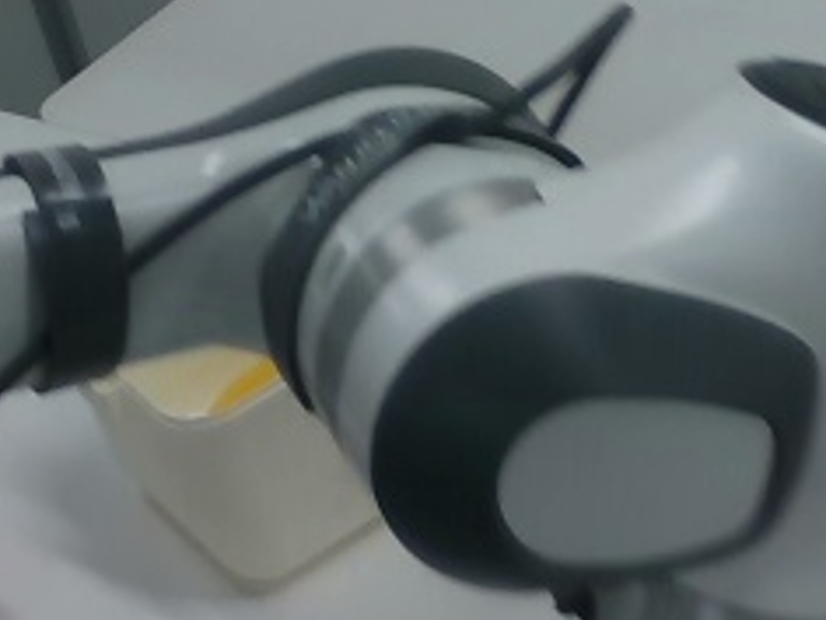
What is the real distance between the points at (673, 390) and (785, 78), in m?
0.094
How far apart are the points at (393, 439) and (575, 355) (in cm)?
4.8
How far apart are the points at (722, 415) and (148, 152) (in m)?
0.182
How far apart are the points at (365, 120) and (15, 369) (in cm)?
11.6
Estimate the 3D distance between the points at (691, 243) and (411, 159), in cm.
8.3
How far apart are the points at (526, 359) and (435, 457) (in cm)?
3.2
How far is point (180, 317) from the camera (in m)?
0.593
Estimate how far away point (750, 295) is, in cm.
51.6
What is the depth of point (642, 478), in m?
0.504
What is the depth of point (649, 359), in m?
0.496
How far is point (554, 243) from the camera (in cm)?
50.8
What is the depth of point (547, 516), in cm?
50.2
